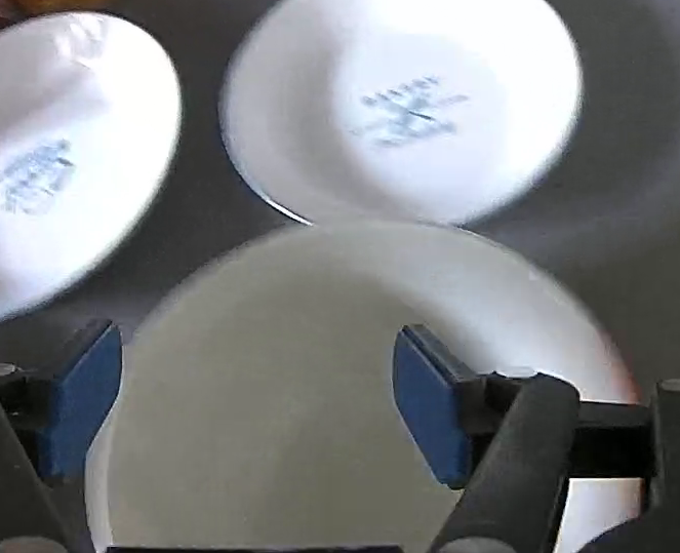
Relative to the camera, the spot at pixel 200,509 sits at a depth of 25.1 cm.
In the comparison between the spot at pixel 461,401 and the spot at pixel 600,45, the closer to the camera is the spot at pixel 461,401.
The spot at pixel 461,401 and the spot at pixel 31,400 sit about 5.9 cm from each other.
The distance between the lens and the spot at pixel 186,169 is 40.4 cm.
